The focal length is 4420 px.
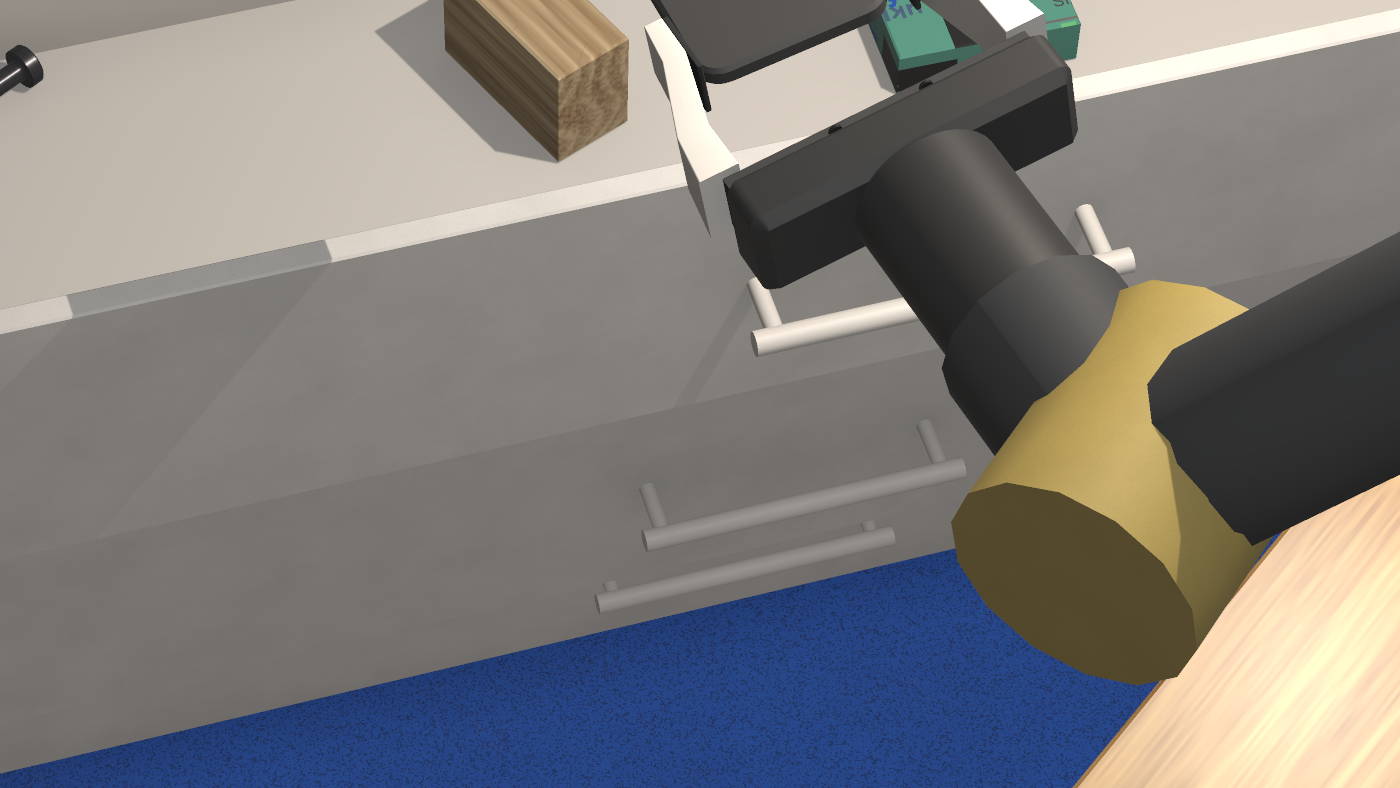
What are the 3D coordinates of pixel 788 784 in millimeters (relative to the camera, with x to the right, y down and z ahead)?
(47, 209, 2360)

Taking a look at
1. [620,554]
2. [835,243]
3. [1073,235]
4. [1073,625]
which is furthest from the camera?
[620,554]

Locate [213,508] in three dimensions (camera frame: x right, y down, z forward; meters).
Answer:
(-0.201, 0.047, 1.826)

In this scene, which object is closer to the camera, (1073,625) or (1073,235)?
(1073,625)

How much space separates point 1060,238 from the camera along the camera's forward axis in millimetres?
1403

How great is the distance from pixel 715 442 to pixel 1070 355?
2.621 ft

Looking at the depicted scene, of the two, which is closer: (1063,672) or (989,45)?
(989,45)

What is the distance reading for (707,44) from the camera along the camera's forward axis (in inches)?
58.67

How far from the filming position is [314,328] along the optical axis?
175.1cm

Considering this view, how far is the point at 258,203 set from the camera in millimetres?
1925

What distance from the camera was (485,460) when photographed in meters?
2.101

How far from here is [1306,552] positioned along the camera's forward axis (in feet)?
5.057

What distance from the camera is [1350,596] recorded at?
153.1 centimetres

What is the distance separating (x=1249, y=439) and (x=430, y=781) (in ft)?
3.648

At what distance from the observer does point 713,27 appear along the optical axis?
1.494 meters

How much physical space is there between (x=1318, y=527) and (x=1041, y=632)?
215 mm

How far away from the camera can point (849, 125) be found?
1.443 meters

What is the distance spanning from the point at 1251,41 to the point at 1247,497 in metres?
0.521

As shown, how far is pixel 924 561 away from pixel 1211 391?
114.3cm

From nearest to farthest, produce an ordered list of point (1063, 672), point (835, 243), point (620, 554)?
point (835, 243) < point (620, 554) < point (1063, 672)

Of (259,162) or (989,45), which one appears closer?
(989,45)

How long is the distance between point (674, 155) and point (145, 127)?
23.4 centimetres

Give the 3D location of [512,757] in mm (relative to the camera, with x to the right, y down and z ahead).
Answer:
(-100, 195, 2366)
